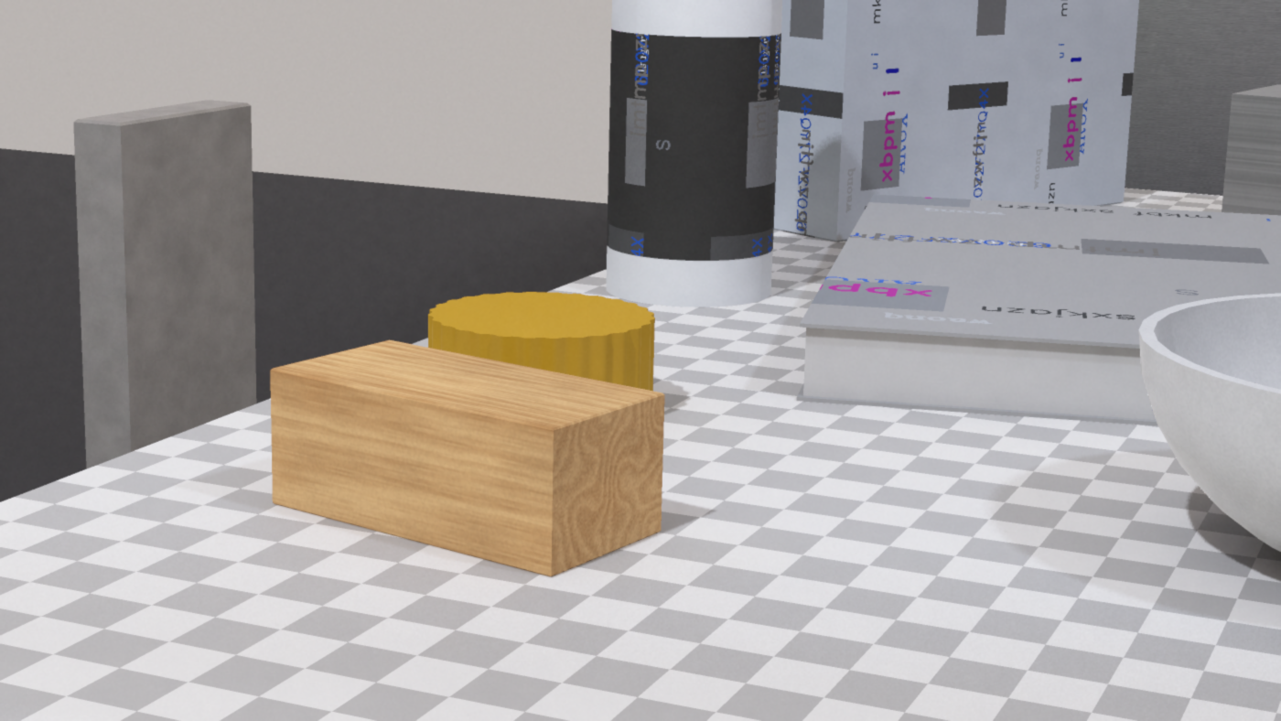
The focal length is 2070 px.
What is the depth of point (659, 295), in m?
0.662
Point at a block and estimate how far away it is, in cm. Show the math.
Pixel: (468, 454)
Endpoints: (270, 419), (661, 495)
Apparent size = √((661 − 270)² + (495 − 419)²) = 398 px
Real size ≈ 8.5 cm
Distance from the camera = focal length × real size / apparent size = 2070 × 8.5 / 398 = 44.2 cm
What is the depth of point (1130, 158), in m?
2.113
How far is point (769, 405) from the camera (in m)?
0.539
